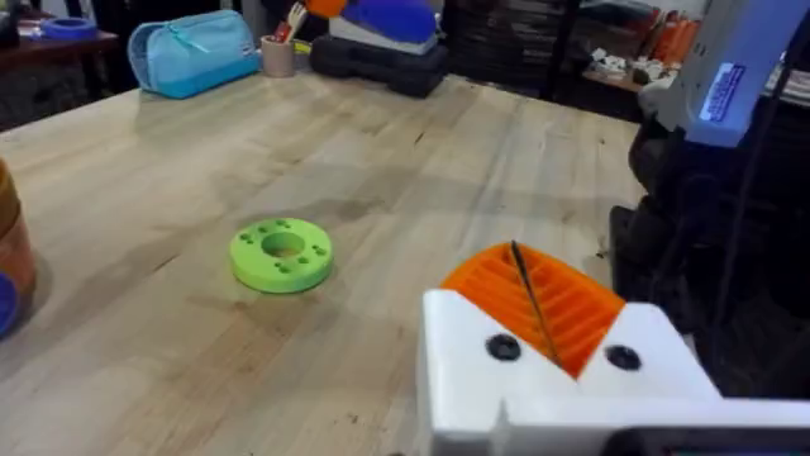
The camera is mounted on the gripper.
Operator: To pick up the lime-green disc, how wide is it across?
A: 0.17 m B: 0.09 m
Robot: B
